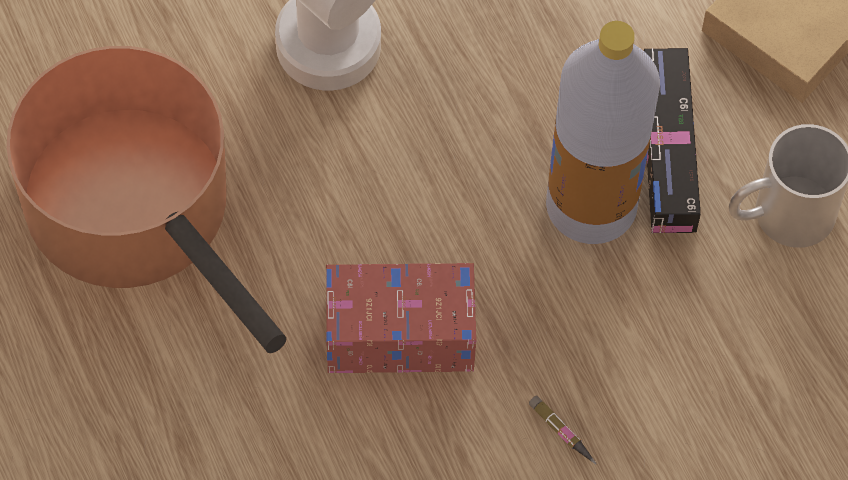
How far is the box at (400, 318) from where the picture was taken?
2.55 m
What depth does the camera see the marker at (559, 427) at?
2.57 m
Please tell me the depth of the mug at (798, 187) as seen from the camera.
2.70 m
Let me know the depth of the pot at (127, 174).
2.69 m
